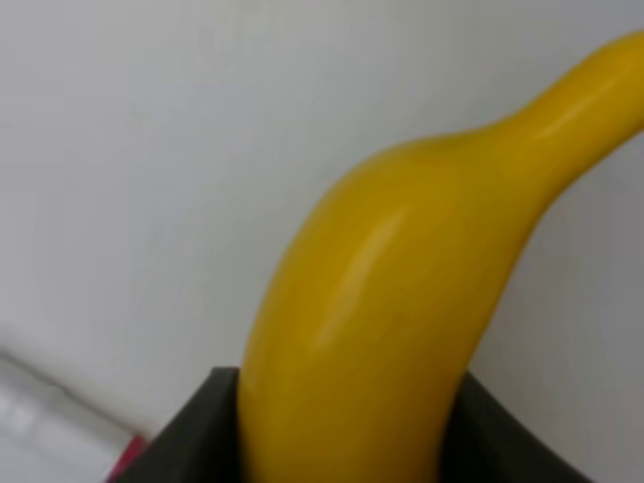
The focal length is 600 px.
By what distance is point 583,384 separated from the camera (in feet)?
0.585

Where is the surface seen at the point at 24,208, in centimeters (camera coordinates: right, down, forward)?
(-7.7, -1.0, 16.0)

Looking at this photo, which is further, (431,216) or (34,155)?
(34,155)

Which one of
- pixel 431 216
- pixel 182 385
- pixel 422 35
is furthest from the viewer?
pixel 182 385

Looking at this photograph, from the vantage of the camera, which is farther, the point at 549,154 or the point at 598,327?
the point at 598,327

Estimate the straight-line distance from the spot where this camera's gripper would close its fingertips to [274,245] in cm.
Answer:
5.7

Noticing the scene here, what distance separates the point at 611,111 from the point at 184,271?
0.373ft

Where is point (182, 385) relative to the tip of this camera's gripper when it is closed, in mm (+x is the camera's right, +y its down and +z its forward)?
(-44, 9, 55)

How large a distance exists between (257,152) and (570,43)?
82 millimetres

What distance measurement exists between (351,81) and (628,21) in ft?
0.226

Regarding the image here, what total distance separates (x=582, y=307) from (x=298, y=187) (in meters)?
0.086

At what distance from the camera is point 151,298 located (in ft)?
0.552

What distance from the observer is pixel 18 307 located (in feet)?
0.551

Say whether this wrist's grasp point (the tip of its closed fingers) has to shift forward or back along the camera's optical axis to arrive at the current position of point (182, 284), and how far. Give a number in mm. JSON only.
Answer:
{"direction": "forward", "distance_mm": 47}

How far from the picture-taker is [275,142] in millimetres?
156

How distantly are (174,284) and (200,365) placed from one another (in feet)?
0.083

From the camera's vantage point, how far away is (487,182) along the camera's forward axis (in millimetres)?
88

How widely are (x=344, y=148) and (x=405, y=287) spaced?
0.253 ft

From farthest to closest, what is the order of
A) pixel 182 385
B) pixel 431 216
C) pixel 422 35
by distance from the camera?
pixel 182 385
pixel 422 35
pixel 431 216

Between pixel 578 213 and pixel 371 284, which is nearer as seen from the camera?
pixel 371 284

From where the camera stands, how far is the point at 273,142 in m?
0.156

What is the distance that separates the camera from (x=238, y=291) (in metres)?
0.168

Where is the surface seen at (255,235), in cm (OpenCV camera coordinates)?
(-1.8, -0.3, 16.3)

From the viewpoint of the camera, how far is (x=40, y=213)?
16.1 cm

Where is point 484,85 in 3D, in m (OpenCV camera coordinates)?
(0.041, -0.040, 0.153)

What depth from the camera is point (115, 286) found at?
167 mm

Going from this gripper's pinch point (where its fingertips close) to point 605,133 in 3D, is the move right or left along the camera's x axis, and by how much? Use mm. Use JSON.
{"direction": "right", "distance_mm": 37}
